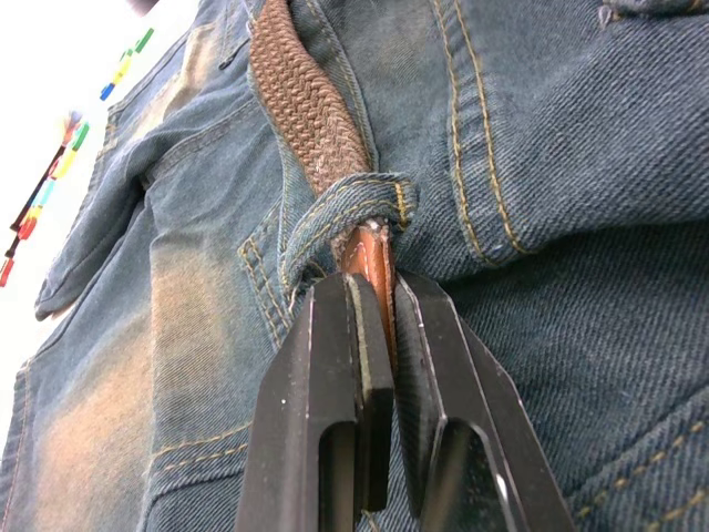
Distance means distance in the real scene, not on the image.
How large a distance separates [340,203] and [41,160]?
740 millimetres

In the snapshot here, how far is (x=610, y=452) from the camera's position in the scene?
0.074 meters

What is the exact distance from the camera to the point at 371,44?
0.529ft

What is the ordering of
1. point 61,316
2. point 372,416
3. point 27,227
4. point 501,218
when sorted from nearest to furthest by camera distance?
1. point 372,416
2. point 501,218
3. point 61,316
4. point 27,227

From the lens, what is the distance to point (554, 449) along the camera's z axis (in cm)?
7.9

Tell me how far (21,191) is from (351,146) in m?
0.695

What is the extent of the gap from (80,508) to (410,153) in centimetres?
20.7

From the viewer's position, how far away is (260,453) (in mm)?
57

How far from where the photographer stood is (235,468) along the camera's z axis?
124mm

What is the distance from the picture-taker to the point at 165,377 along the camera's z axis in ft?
0.542

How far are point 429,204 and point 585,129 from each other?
0.113ft

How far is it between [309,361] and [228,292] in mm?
116

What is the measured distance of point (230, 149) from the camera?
0.217 metres

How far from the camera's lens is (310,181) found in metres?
0.129

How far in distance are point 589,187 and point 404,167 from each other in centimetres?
5.7

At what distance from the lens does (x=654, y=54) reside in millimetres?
75

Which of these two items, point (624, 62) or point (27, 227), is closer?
point (624, 62)

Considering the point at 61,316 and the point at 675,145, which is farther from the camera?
the point at 61,316

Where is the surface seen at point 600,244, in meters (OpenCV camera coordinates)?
(0.049, -0.004, 0.085)

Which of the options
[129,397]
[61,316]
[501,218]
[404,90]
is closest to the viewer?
[501,218]

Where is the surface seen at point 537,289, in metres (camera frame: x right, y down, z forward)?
(0.039, 0.005, 0.091)

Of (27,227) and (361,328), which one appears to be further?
(27,227)

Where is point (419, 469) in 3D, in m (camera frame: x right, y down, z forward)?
(0.010, 0.030, 0.064)
